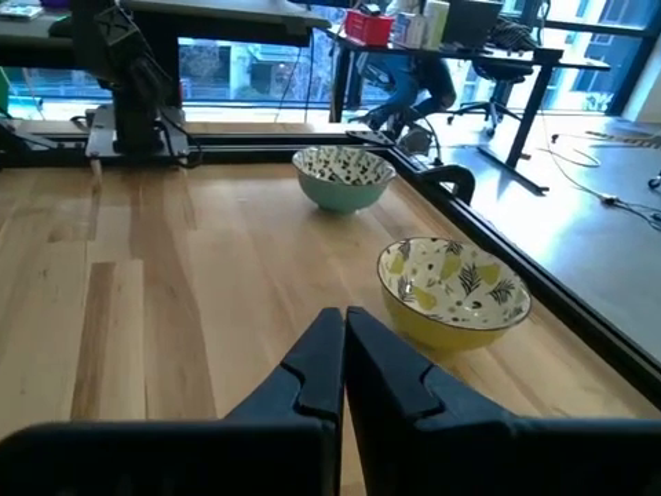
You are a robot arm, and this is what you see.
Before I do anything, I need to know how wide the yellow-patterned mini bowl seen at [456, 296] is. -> 117 millimeters
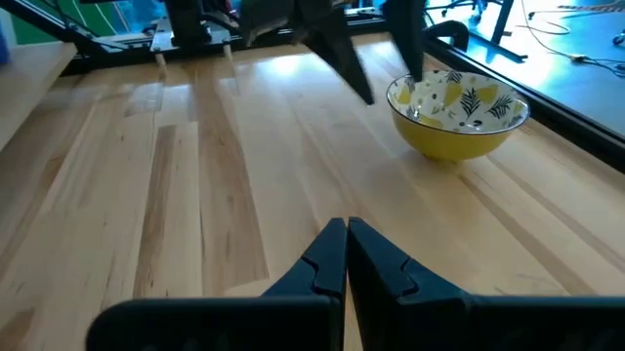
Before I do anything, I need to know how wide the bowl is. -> 106 millimeters
